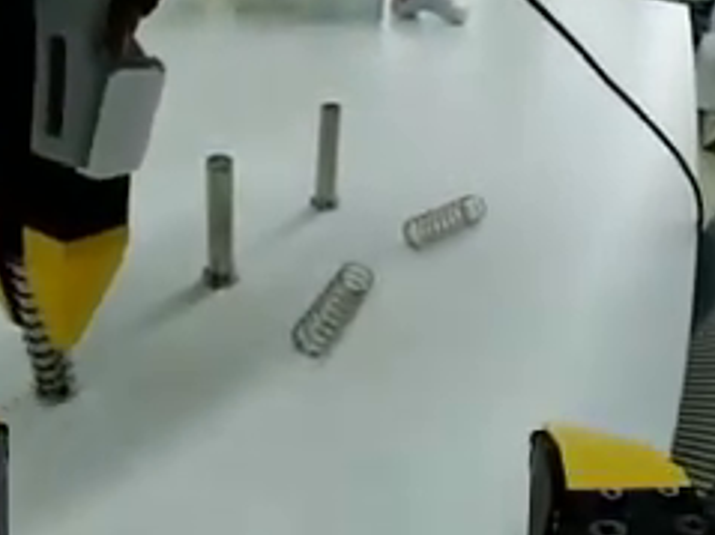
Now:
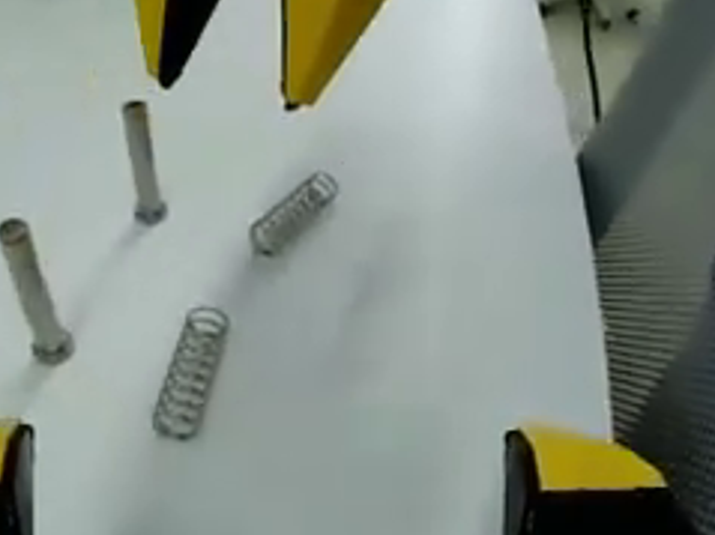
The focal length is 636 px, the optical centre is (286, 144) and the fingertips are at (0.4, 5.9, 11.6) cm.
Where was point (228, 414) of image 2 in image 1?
[355, 349]
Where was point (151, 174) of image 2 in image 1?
[331, 169]
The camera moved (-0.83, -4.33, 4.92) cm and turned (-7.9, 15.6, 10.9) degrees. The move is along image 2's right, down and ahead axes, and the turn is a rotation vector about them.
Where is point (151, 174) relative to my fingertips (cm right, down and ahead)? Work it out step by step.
Same point in image 1: (331, 169)
Lens distortion: small
With the camera's turn undone = (331, 169) rotated by (7.9, -15.6, -10.9) degrees = (152, 88)
Disparity in y = 88 − 174 = -86 px
Pixels from centre = 88 − 144 = -56 px
Depth = (focal length × move down − pixels from centre × move ahead) / disparity = (636 × (-4.33) − (-56) × 4.92) / (-86) = (-2753.88 − (-275.52)) / (-86) = -2478.36 / (-86) = 28.8 cm
Right of the camera = (x − centre x) × depth / focal length = (151 − 286) × 28.8 / 636 = -6.1 cm
Down from the camera = (y − centre y) × depth / focal length = (174 − 144) × 28.8 / 636 = 1.4 cm
Offset = (right, down, depth) − fingertips = (-6.1, 1.4, 28.8) − (0.4, 5.9, 11.6) = (-6.5, -4.5, 17.2) cm
If I closed now, would that point be between the fingertips? no
